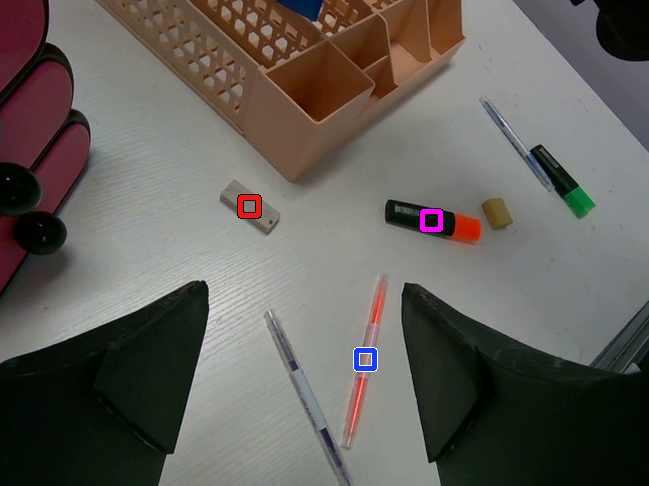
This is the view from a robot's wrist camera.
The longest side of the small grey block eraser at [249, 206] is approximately 5.6 centimeters.
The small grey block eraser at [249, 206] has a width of 2.3 centimeters.
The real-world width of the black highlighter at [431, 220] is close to 2.7 centimeters.
